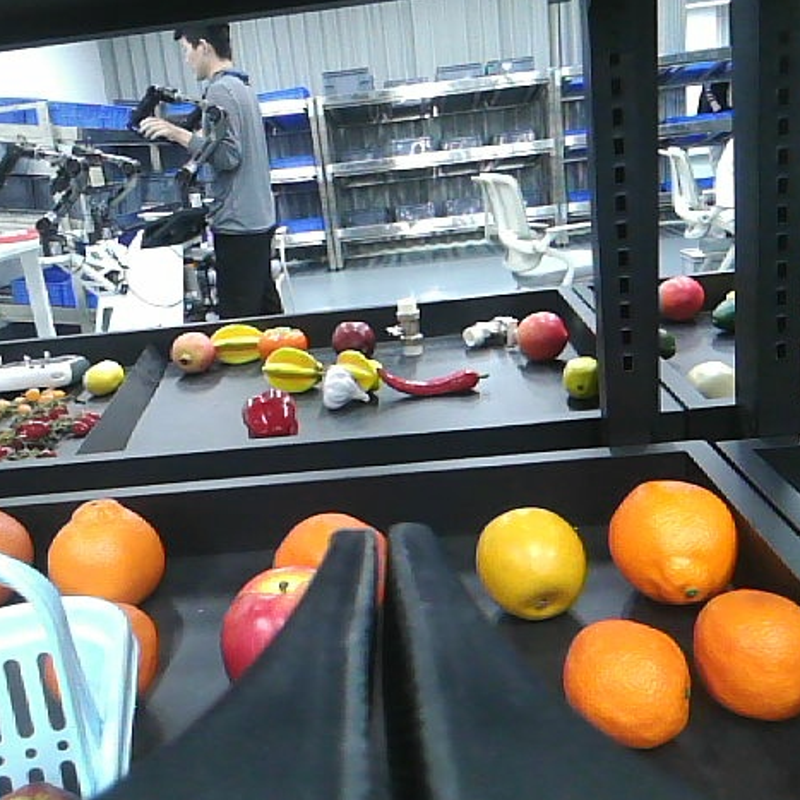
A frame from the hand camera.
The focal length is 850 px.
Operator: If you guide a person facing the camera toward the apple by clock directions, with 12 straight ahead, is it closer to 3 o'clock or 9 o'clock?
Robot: 9 o'clock
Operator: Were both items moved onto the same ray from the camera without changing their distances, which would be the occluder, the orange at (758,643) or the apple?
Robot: the orange
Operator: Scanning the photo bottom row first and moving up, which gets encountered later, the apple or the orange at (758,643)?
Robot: the apple
